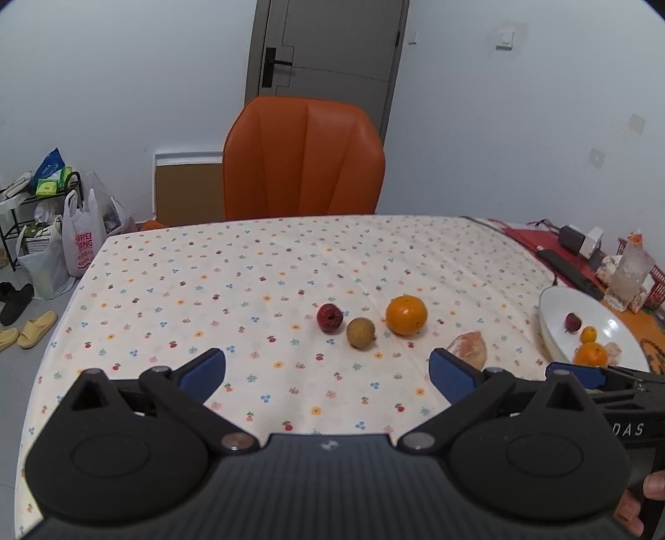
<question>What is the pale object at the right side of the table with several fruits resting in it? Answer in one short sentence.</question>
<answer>It is a white dish.</answer>
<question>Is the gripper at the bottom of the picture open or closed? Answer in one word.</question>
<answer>Open</answer>
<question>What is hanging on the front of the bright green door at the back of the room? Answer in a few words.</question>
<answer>The door is grey, not green.</answer>
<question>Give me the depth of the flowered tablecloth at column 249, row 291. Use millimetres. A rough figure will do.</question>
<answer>318 millimeters.</answer>
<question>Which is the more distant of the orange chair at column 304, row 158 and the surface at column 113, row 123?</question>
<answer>The surface at column 113, row 123.</answer>
